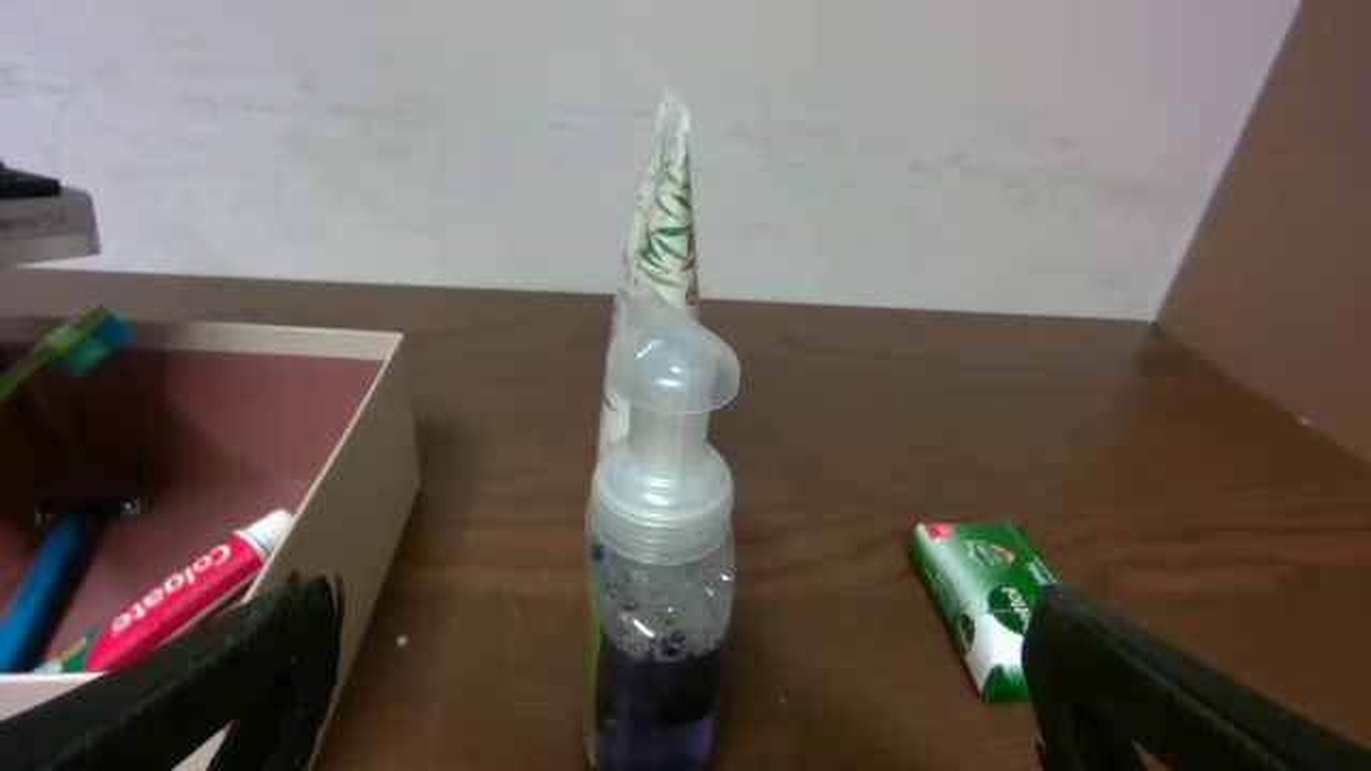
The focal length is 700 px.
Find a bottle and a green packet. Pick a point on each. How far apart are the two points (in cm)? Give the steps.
Bottle: at (658, 517), depth ≈ 18.4 cm
Green packet: at (982, 568), depth ≈ 31.7 cm
Offset across the image ≈ 15.3 cm
Depth offset = 31.7 - 18.4 = 13.3 cm
Total distance = √(offset across the image² + depth offset²) = √(15.3² + 13.3²) = 20.3 cm
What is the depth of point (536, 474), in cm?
39.5
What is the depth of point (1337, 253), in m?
0.50
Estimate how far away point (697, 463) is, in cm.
18.7
